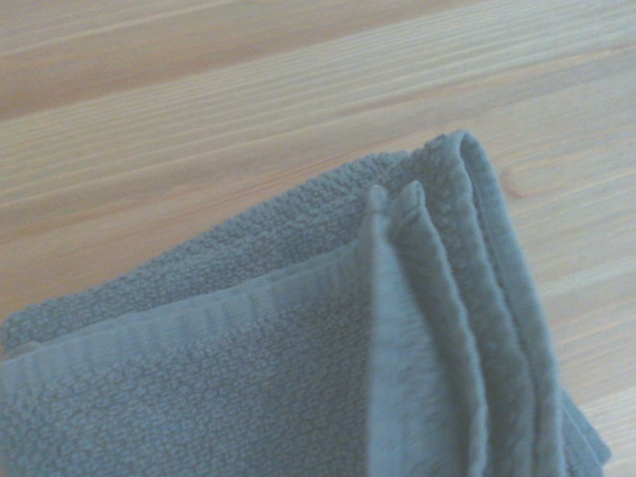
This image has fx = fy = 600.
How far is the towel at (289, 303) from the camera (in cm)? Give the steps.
Physical size ≈ 21.0 cm
Endpoints: (42, 303), (539, 303)
Size in pixels = 539 - 42 = 497 px
Distance from the camera = focal length · physical size / size in pixels = 600 · 21.0 / 497 = 25.4 cm
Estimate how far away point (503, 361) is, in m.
0.25
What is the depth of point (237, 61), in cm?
29.6
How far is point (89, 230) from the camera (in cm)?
26.5
